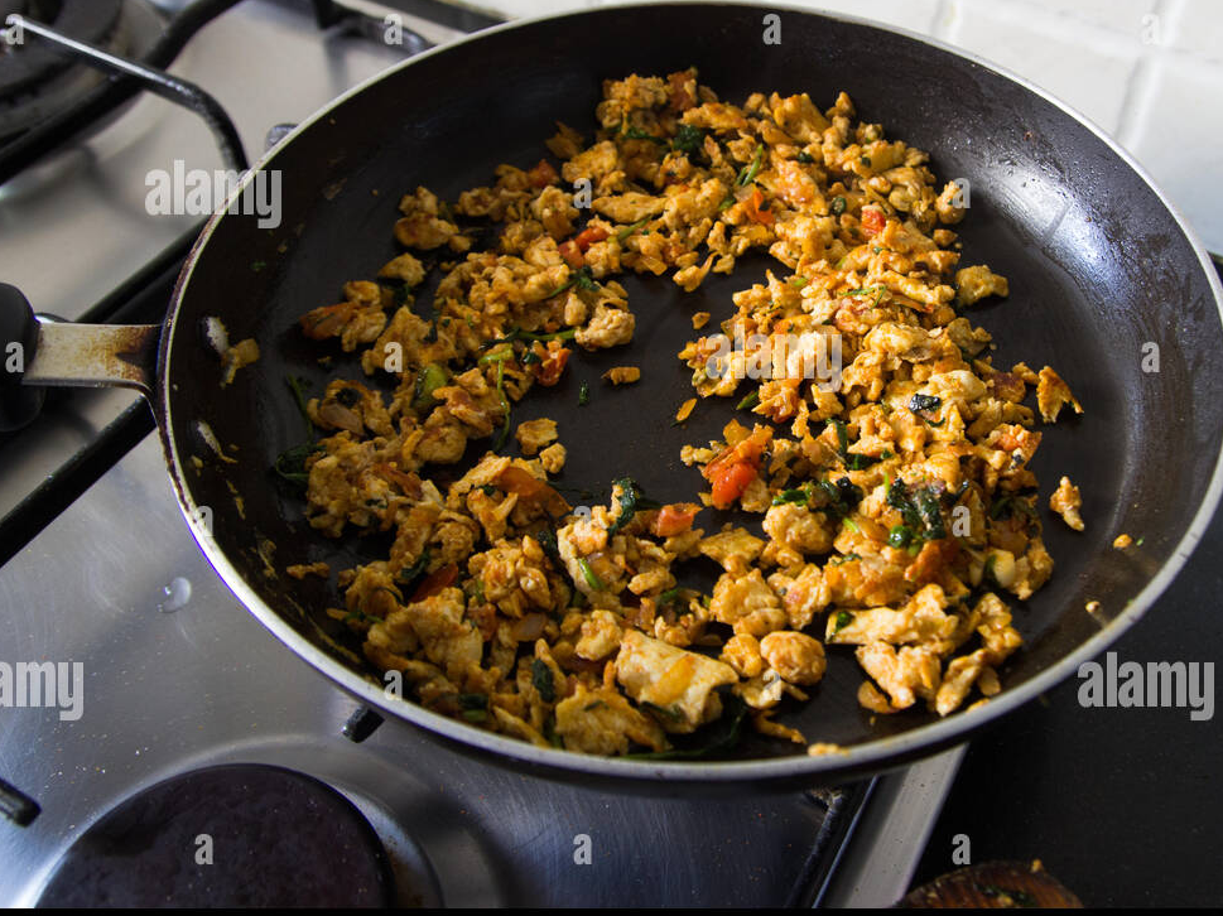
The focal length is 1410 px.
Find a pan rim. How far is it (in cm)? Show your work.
Position in the image: (713, 771)
Opposite edges: (181, 501), (1222, 485)
Apparent span = sqrt((1222 - 181)^2 + (501 - 485)^2) = 1041 px
True span ≈ 25.1 cm
Distance = focal length * true span / apparent span = 1410 * 25.1 / 1041 = 34.0 cm
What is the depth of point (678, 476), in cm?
45.9
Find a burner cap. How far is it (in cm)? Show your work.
Position in the image: (242, 847)
Opposite edges: (62, 861), (378, 840)
Apparent span = sqrt((378 - 62)^2 + (861 - 840)^2) = 317 px
True span ≈ 7.9 cm
Distance = focal length * true span / apparent span = 1410 * 7.9 / 317 = 35.1 cm
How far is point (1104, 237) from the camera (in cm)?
49.8
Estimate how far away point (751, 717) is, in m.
0.40
